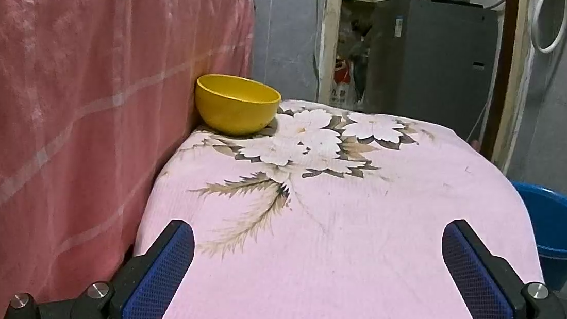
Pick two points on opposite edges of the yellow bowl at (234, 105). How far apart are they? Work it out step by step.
True span: about 12.4 cm
Opposite edges: (194, 97), (274, 114)
Apparent span = sqrt((274 - 194)^2 + (114 - 97)^2) = 82 px
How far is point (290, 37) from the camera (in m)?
0.901
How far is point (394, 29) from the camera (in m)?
1.374
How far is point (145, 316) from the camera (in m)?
0.071
